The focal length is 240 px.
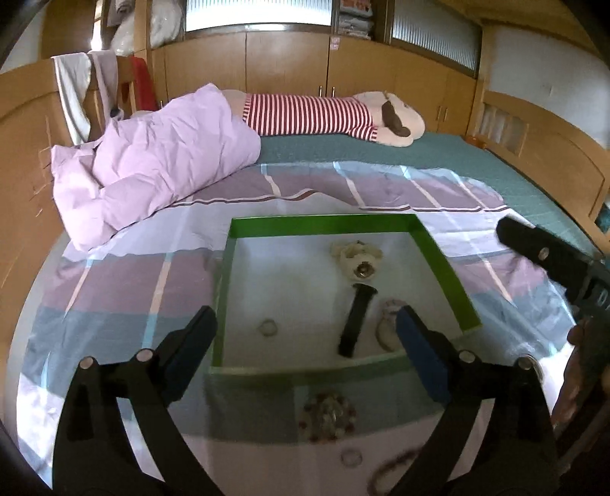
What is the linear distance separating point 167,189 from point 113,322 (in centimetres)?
28.3

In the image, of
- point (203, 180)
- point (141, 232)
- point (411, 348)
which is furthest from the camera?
point (203, 180)

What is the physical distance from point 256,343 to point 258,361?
0.88 inches

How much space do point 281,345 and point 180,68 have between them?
1.15m

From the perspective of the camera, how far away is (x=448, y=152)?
881 millimetres

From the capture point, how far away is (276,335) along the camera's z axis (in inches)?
10.08

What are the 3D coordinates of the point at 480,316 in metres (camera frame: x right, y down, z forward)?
(0.265, 0.112, 0.267)

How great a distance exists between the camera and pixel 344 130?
0.85 metres

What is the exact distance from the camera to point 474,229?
433 mm

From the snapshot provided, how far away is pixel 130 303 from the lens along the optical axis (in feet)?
0.87

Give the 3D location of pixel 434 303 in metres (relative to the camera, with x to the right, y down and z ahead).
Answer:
(0.174, 0.083, 0.275)

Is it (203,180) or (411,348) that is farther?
(203,180)

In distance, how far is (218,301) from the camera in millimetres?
213

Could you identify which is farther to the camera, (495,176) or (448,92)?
(448,92)

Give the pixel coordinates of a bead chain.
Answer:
(392, 469)

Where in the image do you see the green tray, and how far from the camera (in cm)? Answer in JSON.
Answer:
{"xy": [439, 267], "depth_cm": 27.4}

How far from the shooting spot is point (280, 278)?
32.2cm

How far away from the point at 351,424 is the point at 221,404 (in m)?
0.13

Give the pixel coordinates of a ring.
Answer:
[350,456]

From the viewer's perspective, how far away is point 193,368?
0.255 feet
